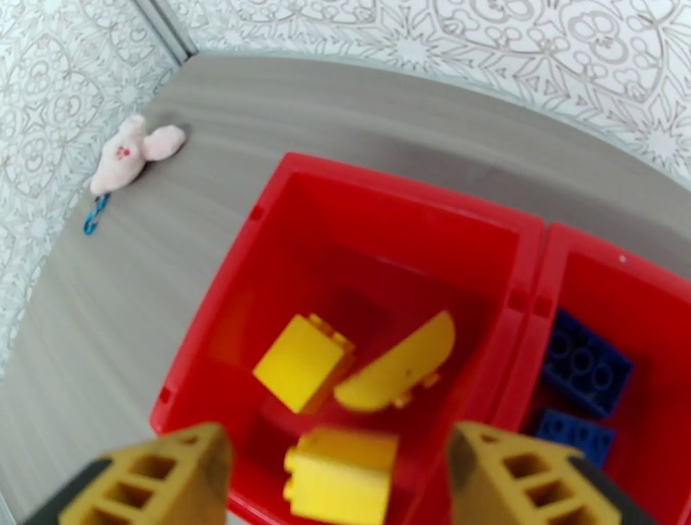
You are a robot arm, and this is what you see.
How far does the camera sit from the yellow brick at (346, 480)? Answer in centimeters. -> 11.9 centimeters.
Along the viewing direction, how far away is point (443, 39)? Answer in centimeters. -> 25.1 centimeters.
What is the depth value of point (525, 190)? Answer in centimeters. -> 21.1 centimeters.
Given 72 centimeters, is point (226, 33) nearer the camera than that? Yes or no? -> Yes.
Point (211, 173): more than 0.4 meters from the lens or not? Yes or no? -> No.
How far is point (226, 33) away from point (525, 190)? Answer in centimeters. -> 40.2 centimeters.
